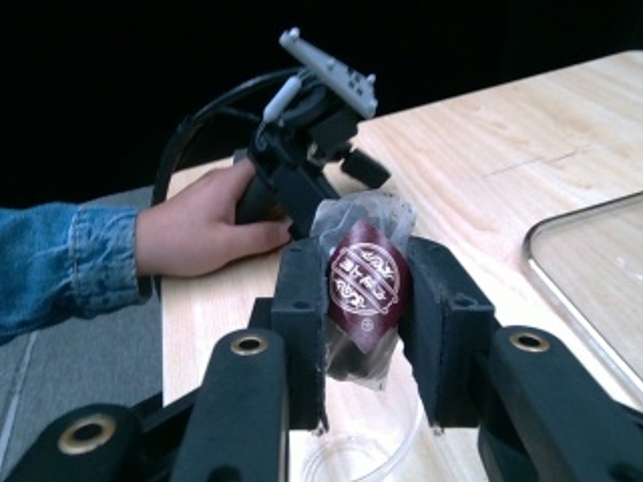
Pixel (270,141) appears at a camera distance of 28cm.
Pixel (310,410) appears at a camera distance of 8cm.
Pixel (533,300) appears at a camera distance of 28cm.
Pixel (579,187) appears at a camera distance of 36cm.
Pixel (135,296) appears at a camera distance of 32cm.
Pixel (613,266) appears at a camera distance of 29cm.
